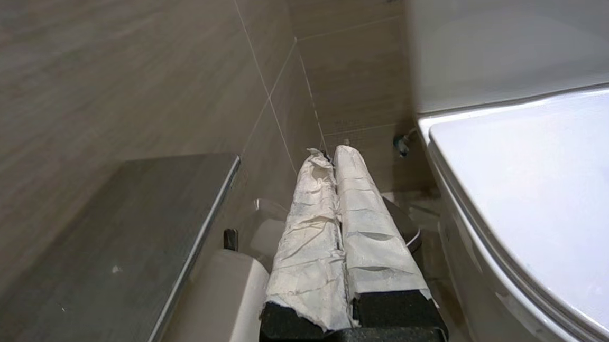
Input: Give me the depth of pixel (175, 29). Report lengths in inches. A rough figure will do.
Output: 15 inches
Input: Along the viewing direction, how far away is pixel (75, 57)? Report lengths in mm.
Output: 248 millimeters
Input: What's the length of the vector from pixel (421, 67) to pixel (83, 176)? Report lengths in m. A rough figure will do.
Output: 0.63 meters
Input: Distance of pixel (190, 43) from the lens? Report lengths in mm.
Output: 414 millimeters
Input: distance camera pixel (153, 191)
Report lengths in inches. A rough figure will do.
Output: 9 inches
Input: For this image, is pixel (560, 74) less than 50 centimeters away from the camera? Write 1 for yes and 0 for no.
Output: 0
